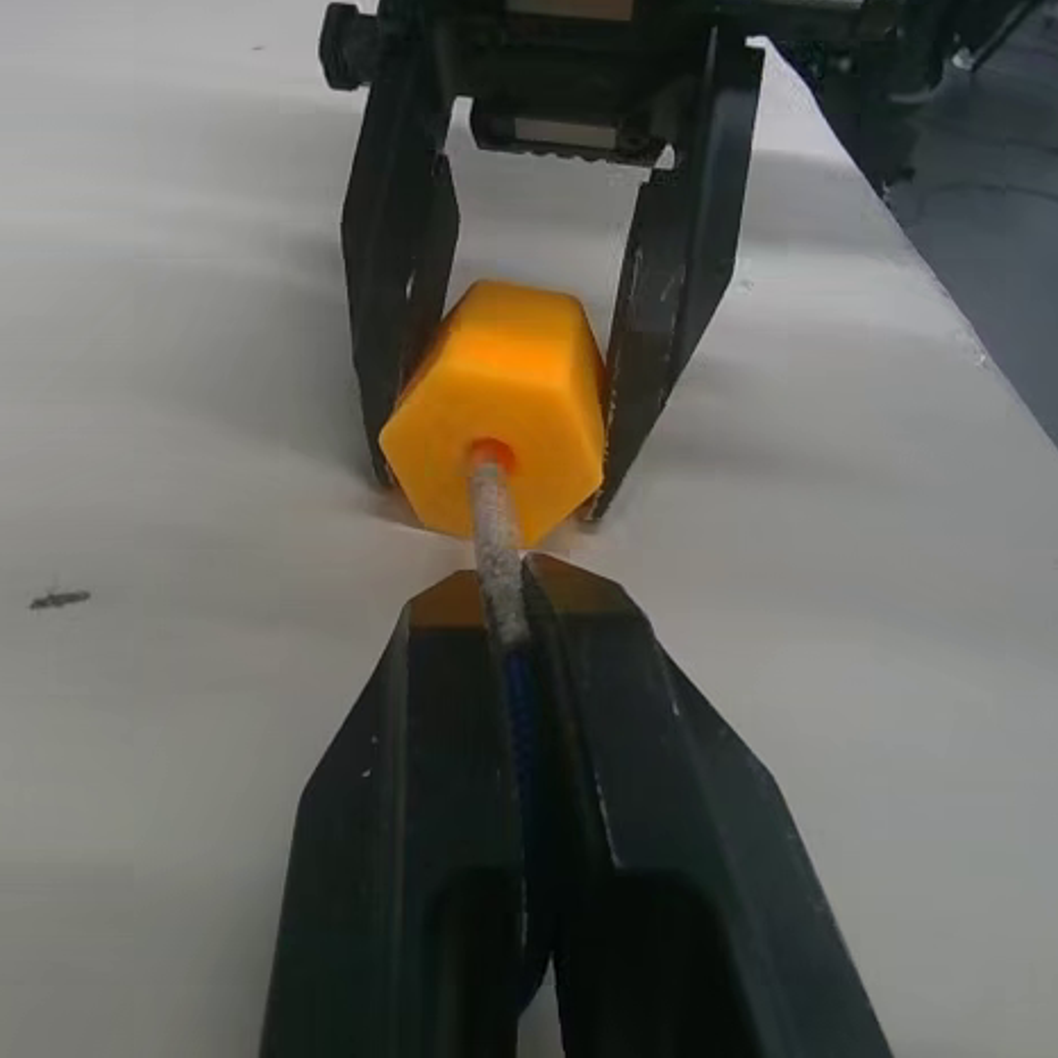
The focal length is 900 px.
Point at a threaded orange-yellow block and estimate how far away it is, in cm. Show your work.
Pixel: (507, 375)
Endpoints: (403, 395), (602, 429)
Size in the image = √((602 − 403)² + (429 − 395)²) = 202 px
True size ≈ 2.8 cm
Depth = focal length × true size / size in the image = 900 × 2.8 / 202 = 12.5 cm
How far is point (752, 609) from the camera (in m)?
0.130
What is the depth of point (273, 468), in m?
0.144
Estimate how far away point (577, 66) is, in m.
0.150
